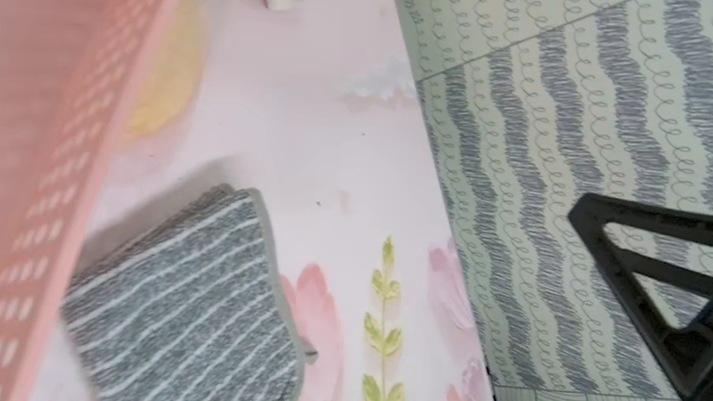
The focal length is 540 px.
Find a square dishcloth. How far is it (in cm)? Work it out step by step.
Location: (189, 349)
Edges: (97, 398), (290, 317)
Apparent size = √((290 − 97)² + (398 − 317)²) = 209 px
Actual size ≈ 12.9 cm
Depth = focal length × actual size ÷ apparent size = 540 × 12.9 ÷ 209 = 33.3 cm
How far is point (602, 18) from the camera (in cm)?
50.6
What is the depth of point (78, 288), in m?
0.273
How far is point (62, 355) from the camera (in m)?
0.271
